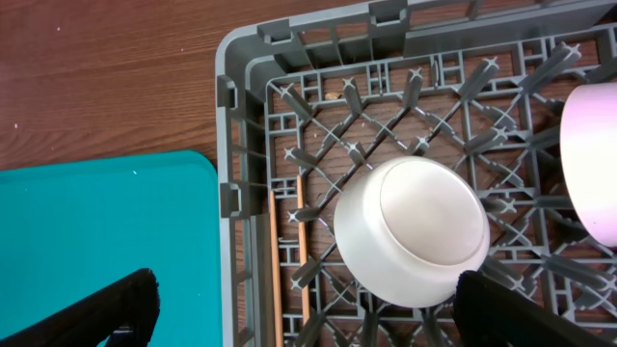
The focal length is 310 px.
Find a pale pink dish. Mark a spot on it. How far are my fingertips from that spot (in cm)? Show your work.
Where the fingertips would meet: pixel (305, 286), depth ≈ 9.5 cm
Pale pink dish: pixel (590, 155), depth ≈ 19.0 cm
Forward = object depth - fingertip depth = 19.0 - 9.5 = 9.5 cm
Right of the fingertips ≈ 17.5 cm
Down from the fingertips ≈ -4.5 cm
Distance = sqrt(forward^2 + right^2 + down^2) = sqrt(9.5^2 + 17.5^2 + (-4.5)^2) = 20.4 cm
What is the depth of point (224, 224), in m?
0.258
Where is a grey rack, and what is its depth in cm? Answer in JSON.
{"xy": [232, 96], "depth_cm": 28.8}
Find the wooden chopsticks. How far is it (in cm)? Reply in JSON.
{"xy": [303, 249], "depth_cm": 31.3}
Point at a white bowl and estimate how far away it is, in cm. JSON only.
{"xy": [410, 231], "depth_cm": 21.0}
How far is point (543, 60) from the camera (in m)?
0.287
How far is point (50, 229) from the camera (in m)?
0.430
